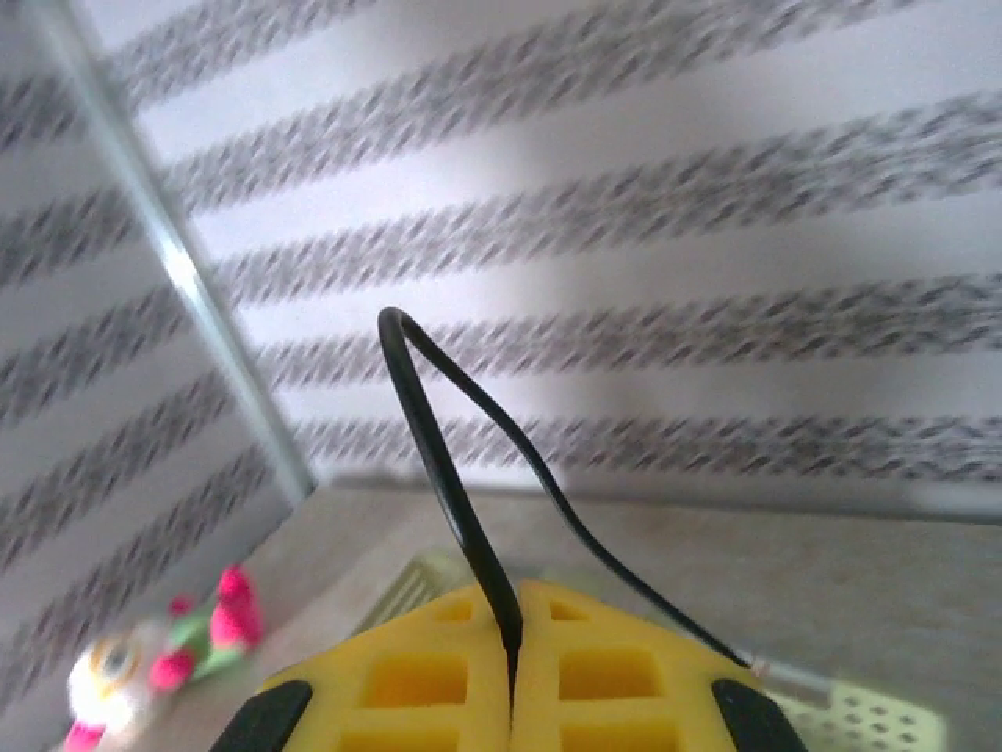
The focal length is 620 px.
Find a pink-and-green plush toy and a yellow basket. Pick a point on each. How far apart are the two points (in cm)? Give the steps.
Pink-and-green plush toy: pixel (122, 680), depth ~ 61.0 cm
Yellow basket: pixel (854, 719), depth ~ 38.9 cm
Gap in the image plane ~ 61.0 cm
Depth gap = 61.0 - 38.9 = 22.1 cm
Total distance = sqrt(gap in the image plane**2 + depth gap**2) = sqrt(61.0**2 + 22.1**2) = 64.9 cm
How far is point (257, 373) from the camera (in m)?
0.932
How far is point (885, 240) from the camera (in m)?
0.493
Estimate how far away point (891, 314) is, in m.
0.518
